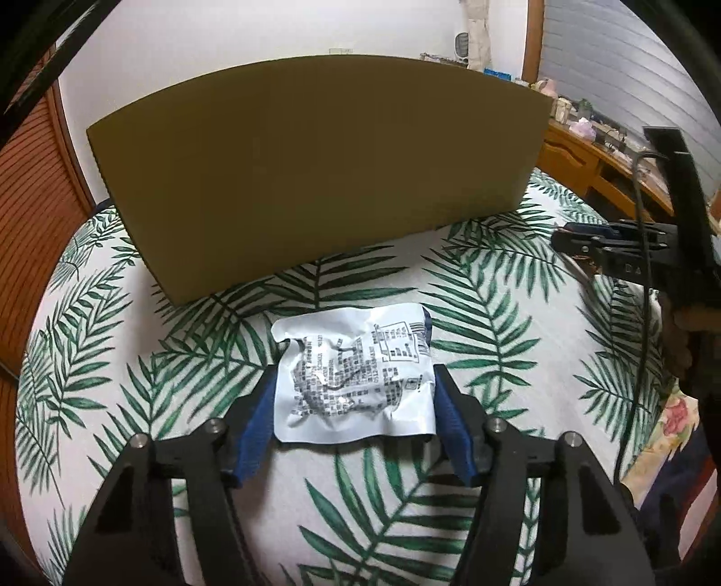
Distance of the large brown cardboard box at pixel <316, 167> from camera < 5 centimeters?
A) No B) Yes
A
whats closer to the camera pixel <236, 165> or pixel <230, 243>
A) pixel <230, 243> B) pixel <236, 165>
B
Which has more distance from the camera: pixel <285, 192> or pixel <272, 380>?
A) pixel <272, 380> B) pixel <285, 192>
B
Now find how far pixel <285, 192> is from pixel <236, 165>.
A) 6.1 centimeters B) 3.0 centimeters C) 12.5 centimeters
B
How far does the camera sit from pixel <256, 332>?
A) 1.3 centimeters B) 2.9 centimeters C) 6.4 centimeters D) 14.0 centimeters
D
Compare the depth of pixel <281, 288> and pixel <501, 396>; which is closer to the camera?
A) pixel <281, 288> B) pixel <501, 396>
B
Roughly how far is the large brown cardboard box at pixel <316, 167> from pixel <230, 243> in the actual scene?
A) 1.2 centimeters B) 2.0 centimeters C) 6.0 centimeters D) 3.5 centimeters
C
